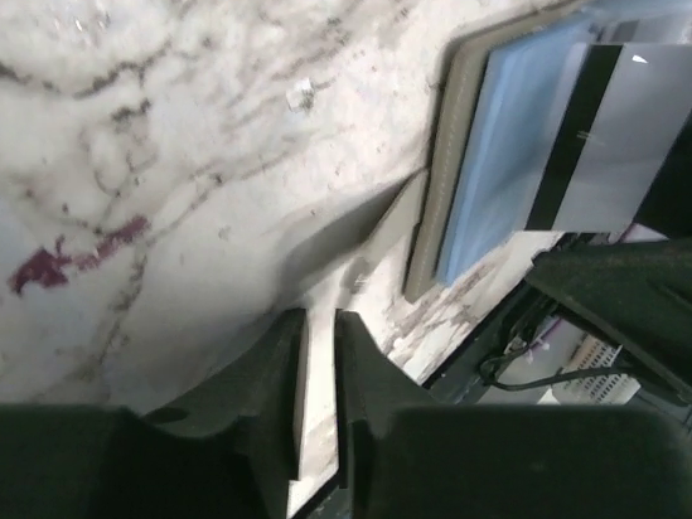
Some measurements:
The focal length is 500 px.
Which one is more distant from the lens: point x=34, y=231 or point x=400, y=154? Answer in JSON. -> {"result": "point x=400, y=154"}
At what distance from the camera does point x=504, y=228 appear? (Unit: centimeters) No need to be exact. Answer in JSON. -> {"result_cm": 21}
What distance is the holder at x=490, y=140 from the camera at? (Unit: centimeters) No need to be exact. Answer in JSON. -> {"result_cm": 16}
I'm wondering how far the holder at x=490, y=140 is from point x=400, y=154. (Unit: centimeters) No need to be exact. Answer in JSON. -> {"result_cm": 3}
Which one's further back, point x=683, y=81 or point x=247, y=404? Answer in JSON. -> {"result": "point x=683, y=81"}
Point x=17, y=175 vs point x=648, y=121, which is nearer the lens? Answer in JSON. -> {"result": "point x=17, y=175"}
